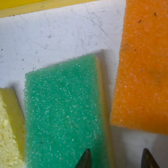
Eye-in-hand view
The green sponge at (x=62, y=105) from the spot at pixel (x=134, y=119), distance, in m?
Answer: Approximately 0.061 m.
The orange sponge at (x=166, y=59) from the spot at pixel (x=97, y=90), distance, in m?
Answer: Approximately 0.058 m.
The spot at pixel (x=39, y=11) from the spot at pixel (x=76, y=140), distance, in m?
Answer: Approximately 0.150 m.
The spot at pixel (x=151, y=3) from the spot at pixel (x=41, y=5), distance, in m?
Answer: Approximately 0.128 m.
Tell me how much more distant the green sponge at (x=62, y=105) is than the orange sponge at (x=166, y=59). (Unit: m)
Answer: Approximately 0.037 m.
